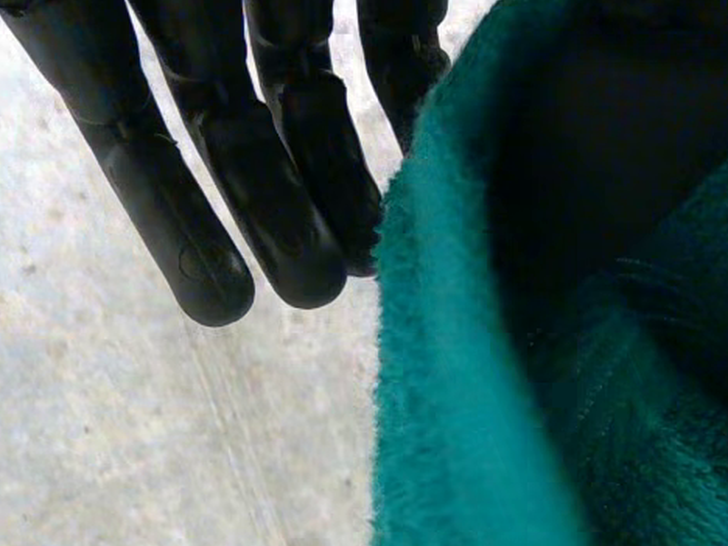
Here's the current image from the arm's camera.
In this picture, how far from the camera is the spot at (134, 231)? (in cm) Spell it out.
sixty-six centimetres
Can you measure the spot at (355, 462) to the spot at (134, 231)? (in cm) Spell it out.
thirty-six centimetres
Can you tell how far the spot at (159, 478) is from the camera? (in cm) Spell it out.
sixty-two centimetres
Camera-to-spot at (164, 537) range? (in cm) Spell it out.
sixty-one centimetres
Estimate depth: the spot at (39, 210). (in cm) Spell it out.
sixty-three centimetres
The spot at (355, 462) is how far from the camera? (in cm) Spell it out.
seventy-one centimetres
